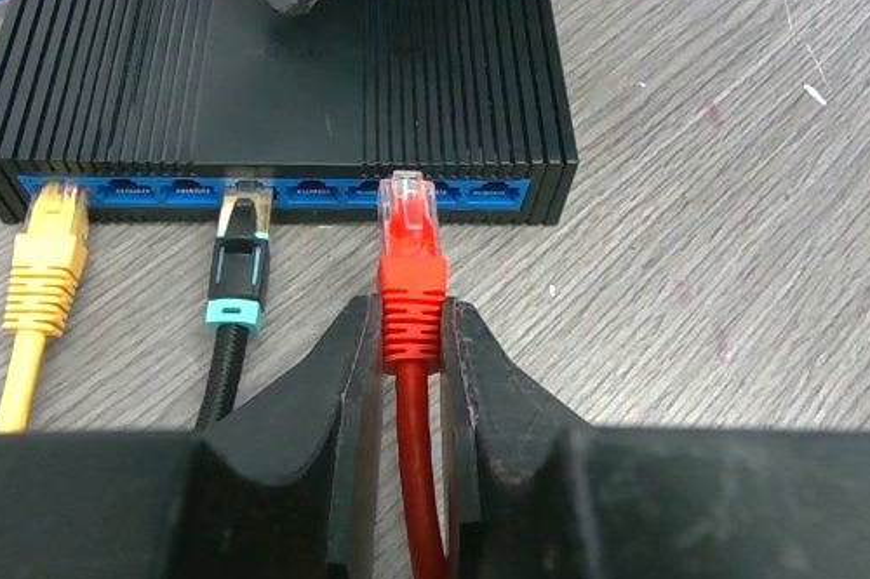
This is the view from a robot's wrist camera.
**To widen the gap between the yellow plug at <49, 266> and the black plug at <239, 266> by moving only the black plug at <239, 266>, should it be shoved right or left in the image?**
Right

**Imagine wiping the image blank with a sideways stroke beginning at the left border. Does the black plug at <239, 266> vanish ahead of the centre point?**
Yes

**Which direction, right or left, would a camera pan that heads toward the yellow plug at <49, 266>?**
Left

